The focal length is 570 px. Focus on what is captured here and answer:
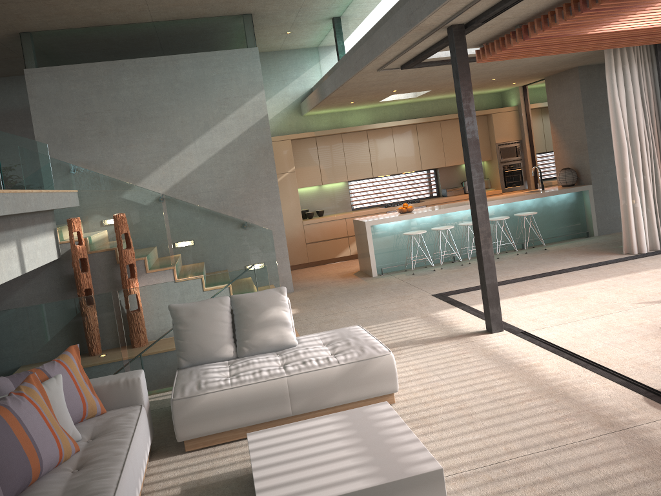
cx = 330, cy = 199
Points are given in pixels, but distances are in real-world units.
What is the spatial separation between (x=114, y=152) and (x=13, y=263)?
131 inches

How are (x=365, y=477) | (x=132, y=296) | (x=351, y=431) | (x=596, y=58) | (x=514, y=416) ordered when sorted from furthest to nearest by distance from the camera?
(x=596, y=58) > (x=132, y=296) > (x=514, y=416) > (x=351, y=431) > (x=365, y=477)

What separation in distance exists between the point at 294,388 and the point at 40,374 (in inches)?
63.5

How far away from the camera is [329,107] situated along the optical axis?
10634mm

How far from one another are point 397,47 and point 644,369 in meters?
3.74

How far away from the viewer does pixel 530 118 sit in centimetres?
1175

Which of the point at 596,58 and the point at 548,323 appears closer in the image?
the point at 548,323

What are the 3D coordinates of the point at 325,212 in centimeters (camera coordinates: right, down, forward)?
(-11, 26, 1164)

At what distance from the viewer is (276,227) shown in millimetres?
8771

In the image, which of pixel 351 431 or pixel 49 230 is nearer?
pixel 351 431

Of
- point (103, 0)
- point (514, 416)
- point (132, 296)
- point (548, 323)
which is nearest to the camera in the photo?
point (514, 416)

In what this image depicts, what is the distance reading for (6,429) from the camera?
2777mm

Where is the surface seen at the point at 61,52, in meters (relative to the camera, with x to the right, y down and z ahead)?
(-3.83, -2.10, 8.11)

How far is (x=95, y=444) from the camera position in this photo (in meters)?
3.25

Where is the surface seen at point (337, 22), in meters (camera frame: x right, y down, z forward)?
(0.11, -2.97, 9.52)

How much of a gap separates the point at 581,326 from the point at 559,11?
114 inches

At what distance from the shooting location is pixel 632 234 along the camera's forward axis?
803 centimetres

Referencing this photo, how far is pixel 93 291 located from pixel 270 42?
19.0 ft

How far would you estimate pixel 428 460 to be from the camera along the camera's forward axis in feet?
9.38

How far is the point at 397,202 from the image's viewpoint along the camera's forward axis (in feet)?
39.7

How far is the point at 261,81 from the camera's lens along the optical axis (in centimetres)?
869

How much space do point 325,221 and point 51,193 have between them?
235 inches

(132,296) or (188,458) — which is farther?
(132,296)
